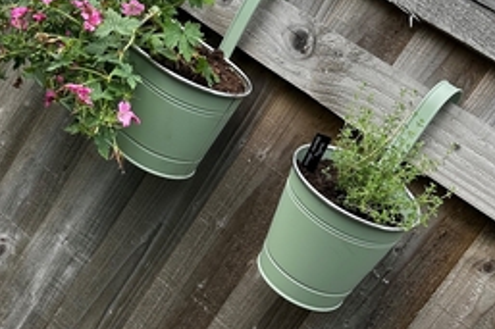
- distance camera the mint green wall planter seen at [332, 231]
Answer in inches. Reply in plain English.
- That's 38.6 inches.
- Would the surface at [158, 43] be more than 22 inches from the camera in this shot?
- yes
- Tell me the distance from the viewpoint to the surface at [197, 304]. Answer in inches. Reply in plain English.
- Somewhere near 48.2 inches.
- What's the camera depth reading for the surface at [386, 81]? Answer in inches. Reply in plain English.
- Somewhere near 43.4 inches.
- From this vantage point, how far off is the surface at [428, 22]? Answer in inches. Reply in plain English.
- I'd estimate 43.2 inches.
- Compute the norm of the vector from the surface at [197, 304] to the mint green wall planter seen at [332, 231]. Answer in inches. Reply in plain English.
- Best guess: 11.2 inches.
